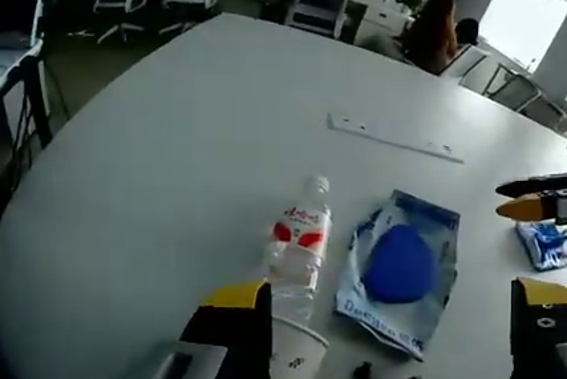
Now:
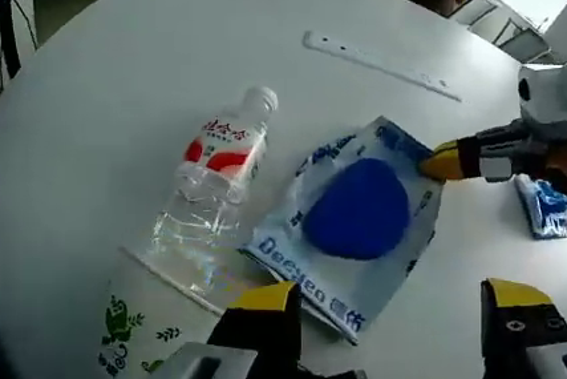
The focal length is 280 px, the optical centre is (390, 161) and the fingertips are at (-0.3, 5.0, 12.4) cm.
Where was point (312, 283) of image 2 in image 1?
[384, 324]
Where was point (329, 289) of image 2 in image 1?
[396, 326]
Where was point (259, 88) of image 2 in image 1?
[314, 177]
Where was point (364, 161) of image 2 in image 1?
[393, 228]
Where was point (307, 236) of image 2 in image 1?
[369, 292]
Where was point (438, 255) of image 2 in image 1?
[464, 290]
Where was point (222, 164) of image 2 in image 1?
[308, 241]
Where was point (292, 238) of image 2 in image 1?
[361, 296]
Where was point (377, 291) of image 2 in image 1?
[427, 322]
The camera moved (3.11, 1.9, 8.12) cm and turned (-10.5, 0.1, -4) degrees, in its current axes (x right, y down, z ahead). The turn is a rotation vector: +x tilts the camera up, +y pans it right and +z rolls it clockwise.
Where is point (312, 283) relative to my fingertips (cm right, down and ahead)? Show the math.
Match in image 1: (384, 324)
Lens distortion: too large to triangulate
Estimated depth ≈ 17.2 cm
Right of the camera ≈ -5.3 cm
Down from the camera ≈ 8.3 cm
Offset = (right, down, depth) - fingertips = (-5.3, 8.3, 17.2) - (-0.3, 5.0, 12.4) = (-5.0, 3.3, 4.8) cm
Between the fingers? no
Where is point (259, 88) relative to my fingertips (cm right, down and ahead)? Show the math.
Match in image 1: (314, 177)
Lens distortion: too large to triangulate
Estimated depth ≈ 22.2 cm
Right of the camera ≈ -11.6 cm
Down from the camera ≈ -6.4 cm
Offset = (right, down, depth) - fingertips = (-11.6, -6.4, 22.2) - (-0.3, 5.0, 12.4) = (-11.3, -11.4, 9.8) cm
Between the fingers? no
